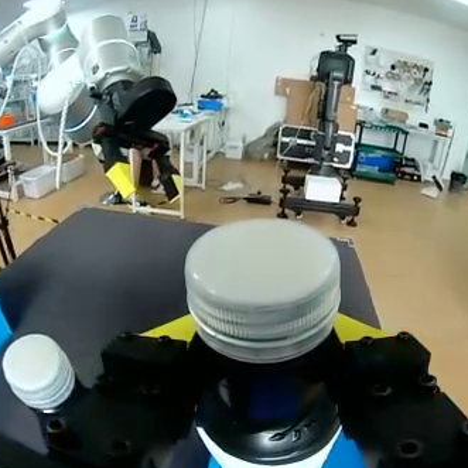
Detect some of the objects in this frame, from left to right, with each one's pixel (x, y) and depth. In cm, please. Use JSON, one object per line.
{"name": "white plastic bin", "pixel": [36, 183], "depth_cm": 217.4}
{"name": "white plastic bin", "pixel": [71, 170], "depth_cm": 271.7}
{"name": "white table", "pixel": [195, 120], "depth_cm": 231.8}
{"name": "white box", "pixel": [234, 149], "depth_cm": 404.9}
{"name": "white table", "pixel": [440, 144], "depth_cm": 407.6}

